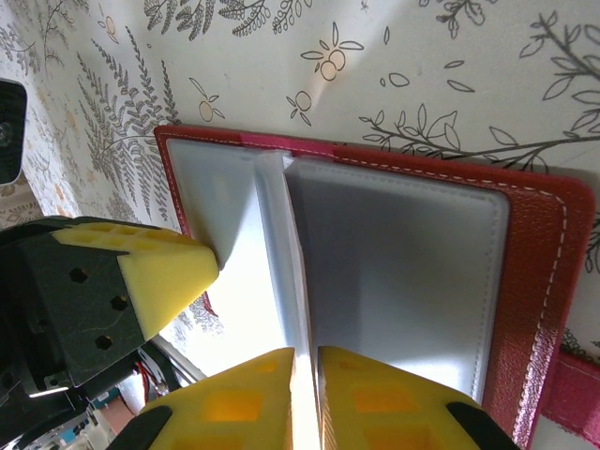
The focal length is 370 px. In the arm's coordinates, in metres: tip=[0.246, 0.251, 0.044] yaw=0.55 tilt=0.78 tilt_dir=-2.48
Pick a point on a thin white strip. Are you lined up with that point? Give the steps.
Thin white strip: at (298, 281)
Going straight down, the gripper lands at: (373, 306)
Offset right in the picture ≈ -0.029 m
Offset up in the picture ≈ -0.003 m
Picture right, in the arm's axes = (cos(yaw), sin(yaw)) = (cos(0.55), sin(0.55)) = (0.853, 0.523)
Picture up, in the arm's axes = (-sin(yaw), cos(yaw)) = (-0.523, 0.853)
Move = offset right * picture right + offset up * picture up = -0.029 * (0.853, 0.523) + (-0.003) * (-0.523, 0.853) = (-0.023, -0.018) m
New position = tip + move = (0.246, 0.251) + (-0.023, -0.018) = (0.223, 0.233) m
Length of the move = sqrt((-0.023)^2 + (-0.018)^2) = 0.029 m
Lined up (within 0.02 m)? 0.029 >= 0.02, so no
